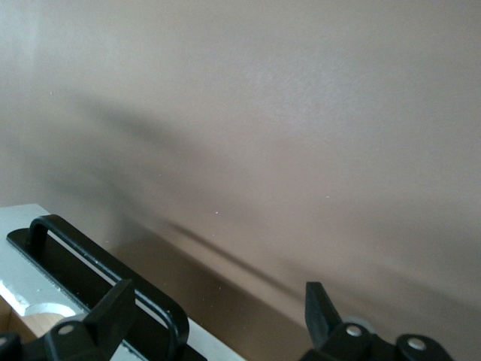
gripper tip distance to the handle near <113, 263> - 9.1cm
